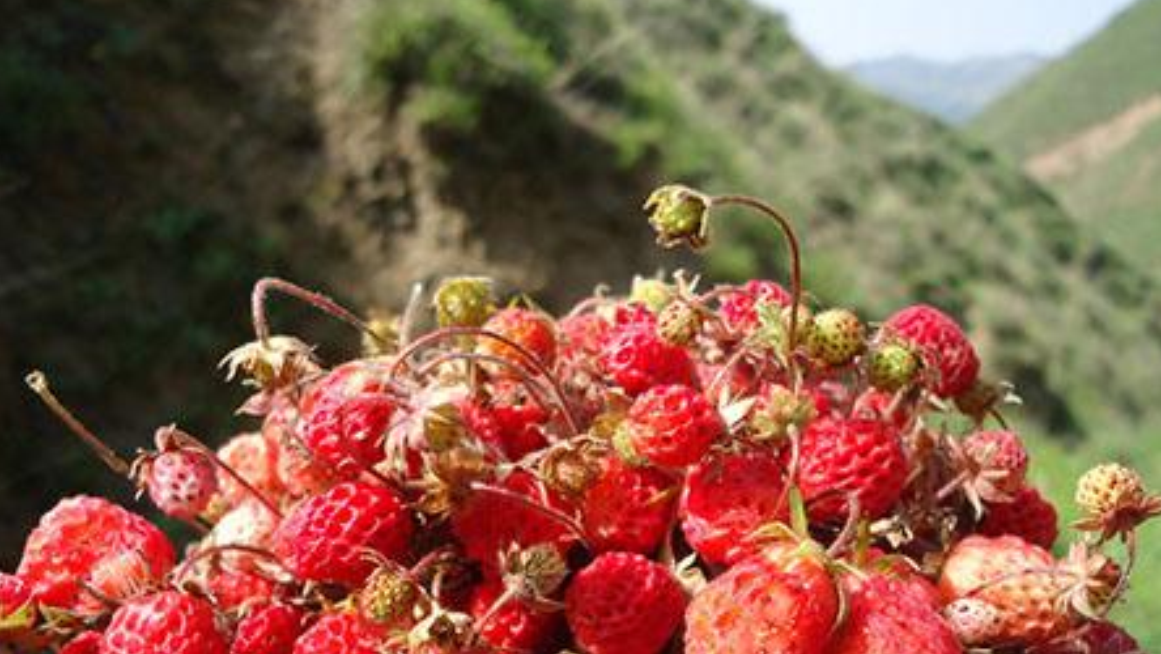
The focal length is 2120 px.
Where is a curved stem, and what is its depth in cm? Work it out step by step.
Position in the image: (790, 252)
Endpoints: (754, 197), (793, 354)
Size in pixels = √((793 - 754)² + (354 - 197)²) = 162 px
Physical size ≈ 1.8 cm
Depth = focal length × physical size / size in pixels = 2120 × 1.8 / 162 = 23.6 cm
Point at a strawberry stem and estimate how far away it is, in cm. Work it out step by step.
Position in the image: (307, 299)
Endpoints: (252, 296), (388, 341)
Size in pixels = √((388 - 252)² + (341 - 296)²) = 143 px
Physical size ≈ 1.6 cm
Depth = focal length × physical size / size in pixels = 2120 × 1.6 / 143 = 23.7 cm
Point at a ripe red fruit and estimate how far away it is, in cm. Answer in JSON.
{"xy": [759, 631], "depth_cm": 21.0}
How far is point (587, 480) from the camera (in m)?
0.228
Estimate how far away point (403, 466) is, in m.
0.226
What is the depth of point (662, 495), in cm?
23.2
